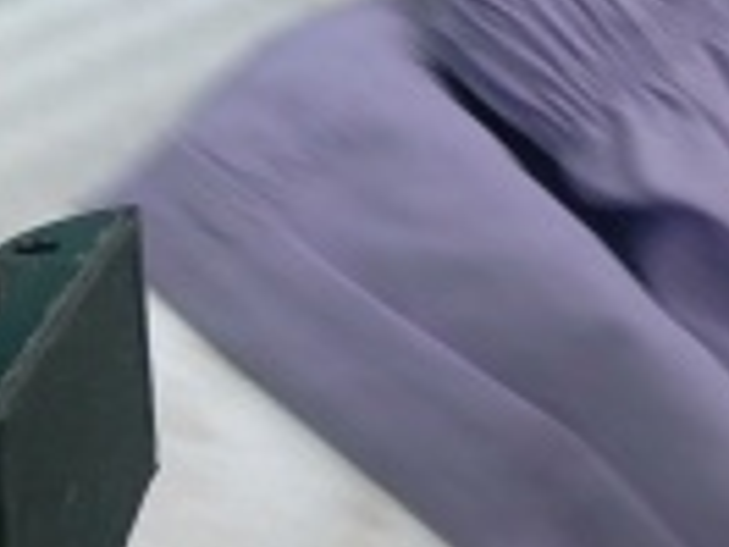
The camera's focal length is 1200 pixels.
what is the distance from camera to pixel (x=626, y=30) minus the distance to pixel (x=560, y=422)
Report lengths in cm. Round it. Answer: 4 cm
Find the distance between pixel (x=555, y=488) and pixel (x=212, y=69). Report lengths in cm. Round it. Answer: 10 cm
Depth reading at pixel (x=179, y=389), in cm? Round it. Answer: 17 cm
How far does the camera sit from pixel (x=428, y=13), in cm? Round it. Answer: 21 cm
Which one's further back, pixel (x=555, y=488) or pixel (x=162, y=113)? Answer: Pixel (x=162, y=113)
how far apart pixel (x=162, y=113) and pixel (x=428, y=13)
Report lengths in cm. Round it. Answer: 5 cm
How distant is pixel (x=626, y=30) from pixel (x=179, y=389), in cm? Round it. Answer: 10 cm
